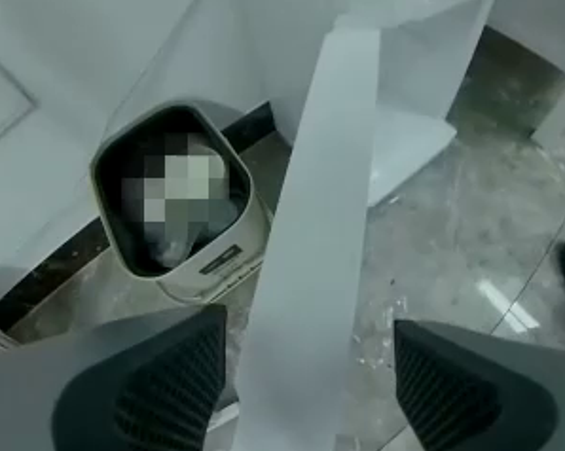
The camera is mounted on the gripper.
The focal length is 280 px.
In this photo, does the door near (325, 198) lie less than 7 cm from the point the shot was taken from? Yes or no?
No
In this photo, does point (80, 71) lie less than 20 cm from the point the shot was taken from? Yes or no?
No
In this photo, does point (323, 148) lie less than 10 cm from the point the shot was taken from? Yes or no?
No
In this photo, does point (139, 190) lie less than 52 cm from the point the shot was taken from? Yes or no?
Yes
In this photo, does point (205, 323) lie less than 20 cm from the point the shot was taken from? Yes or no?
Yes
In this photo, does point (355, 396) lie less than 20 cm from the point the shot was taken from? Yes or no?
No
